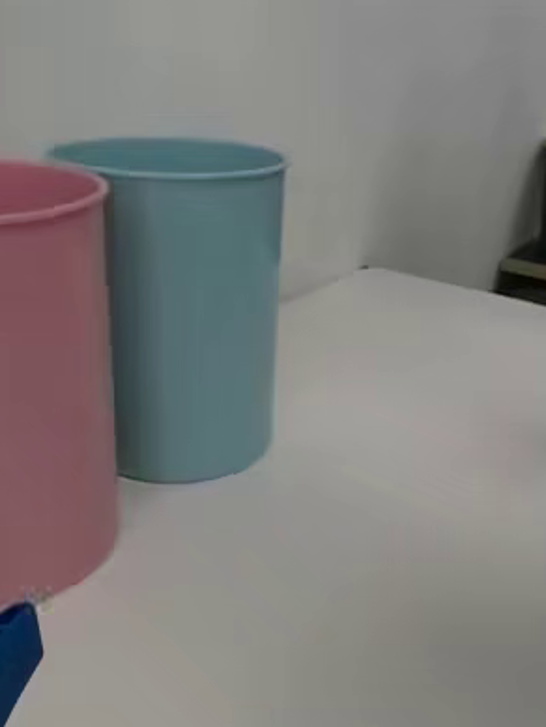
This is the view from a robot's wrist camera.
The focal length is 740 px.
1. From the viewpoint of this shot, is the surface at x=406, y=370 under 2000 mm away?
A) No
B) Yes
B
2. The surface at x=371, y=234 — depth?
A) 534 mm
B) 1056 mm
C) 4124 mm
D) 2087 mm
B
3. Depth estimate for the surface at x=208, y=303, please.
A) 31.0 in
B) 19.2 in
B
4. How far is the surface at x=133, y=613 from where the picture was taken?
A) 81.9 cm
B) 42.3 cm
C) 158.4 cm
B
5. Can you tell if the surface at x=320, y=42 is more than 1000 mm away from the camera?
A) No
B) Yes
A
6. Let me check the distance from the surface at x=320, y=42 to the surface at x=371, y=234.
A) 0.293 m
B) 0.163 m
A
